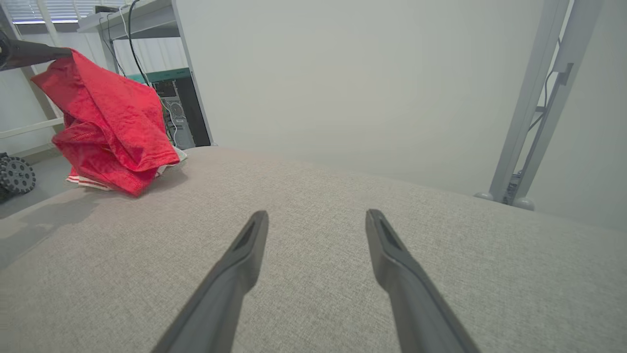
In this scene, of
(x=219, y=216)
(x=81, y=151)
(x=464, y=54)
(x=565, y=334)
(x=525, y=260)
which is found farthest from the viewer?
(x=464, y=54)

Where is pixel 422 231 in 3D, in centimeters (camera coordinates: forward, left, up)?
(24.2, -11.0, -5.6)

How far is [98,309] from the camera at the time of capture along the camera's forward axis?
17.8 centimetres

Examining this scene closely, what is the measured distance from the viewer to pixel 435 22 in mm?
453

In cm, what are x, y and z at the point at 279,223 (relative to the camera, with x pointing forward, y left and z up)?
(25.9, 3.4, -5.1)

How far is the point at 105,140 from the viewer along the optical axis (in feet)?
1.062

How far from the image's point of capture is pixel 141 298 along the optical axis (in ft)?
0.606

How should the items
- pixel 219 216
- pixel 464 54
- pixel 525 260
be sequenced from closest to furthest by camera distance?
pixel 525 260
pixel 219 216
pixel 464 54

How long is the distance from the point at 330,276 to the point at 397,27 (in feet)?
1.684

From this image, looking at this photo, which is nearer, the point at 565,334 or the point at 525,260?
the point at 565,334

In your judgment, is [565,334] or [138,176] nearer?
[565,334]

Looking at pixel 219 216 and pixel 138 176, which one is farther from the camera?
pixel 138 176

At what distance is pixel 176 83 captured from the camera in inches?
47.16

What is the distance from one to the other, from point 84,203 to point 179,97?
105.5cm

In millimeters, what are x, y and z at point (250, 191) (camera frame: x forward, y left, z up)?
(329, 84, -22)

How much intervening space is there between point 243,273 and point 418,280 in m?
0.054

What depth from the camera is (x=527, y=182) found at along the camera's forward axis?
47.8cm

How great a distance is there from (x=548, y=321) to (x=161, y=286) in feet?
0.922

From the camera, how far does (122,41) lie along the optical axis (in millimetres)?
1183

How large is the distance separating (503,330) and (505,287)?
41 mm

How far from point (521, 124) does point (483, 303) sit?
17.09 inches

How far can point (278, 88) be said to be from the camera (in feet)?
2.342

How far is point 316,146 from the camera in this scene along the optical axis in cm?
72.3
